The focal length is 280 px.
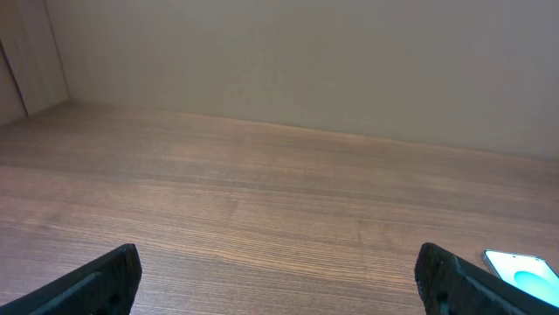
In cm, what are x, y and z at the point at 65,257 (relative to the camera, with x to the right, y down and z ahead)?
(-21.9, 10.1, 28.6)

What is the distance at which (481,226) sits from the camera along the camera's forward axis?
392 mm

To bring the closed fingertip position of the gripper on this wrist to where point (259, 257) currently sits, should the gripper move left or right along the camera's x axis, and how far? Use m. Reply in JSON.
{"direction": "left", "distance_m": 0.021}

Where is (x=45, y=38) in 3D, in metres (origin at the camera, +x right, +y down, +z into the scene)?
(-0.483, -0.245, 0.577)

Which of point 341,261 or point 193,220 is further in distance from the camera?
point 193,220

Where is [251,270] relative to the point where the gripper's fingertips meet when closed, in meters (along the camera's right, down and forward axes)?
(-0.028, 0.083, 0.199)

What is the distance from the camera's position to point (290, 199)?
0.405 metres

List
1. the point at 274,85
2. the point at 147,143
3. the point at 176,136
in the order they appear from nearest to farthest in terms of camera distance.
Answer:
the point at 147,143 → the point at 176,136 → the point at 274,85

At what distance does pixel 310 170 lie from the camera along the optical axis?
0.479 m

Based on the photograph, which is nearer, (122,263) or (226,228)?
(122,263)

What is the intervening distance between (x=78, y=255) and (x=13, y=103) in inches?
17.18

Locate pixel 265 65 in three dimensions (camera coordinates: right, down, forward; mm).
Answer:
(-31, -189, 577)

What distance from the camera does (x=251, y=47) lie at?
56.2cm

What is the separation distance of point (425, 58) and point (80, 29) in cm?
69.6

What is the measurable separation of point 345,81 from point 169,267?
463 mm

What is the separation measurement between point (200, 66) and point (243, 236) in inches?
15.84

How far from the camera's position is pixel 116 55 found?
598 mm

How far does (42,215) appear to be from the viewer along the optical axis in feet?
1.088

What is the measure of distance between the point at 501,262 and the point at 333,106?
390 millimetres

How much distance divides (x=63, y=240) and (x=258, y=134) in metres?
0.361

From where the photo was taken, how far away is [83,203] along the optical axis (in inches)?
14.01

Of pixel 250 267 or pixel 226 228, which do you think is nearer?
pixel 250 267

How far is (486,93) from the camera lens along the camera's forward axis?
55.7 cm

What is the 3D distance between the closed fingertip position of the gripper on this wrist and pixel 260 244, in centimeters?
24.1

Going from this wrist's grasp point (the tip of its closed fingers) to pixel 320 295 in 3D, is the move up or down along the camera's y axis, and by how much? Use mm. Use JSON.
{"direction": "down", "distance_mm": 101}

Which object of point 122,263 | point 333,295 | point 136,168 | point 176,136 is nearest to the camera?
point 122,263

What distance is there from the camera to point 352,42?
21.18 inches
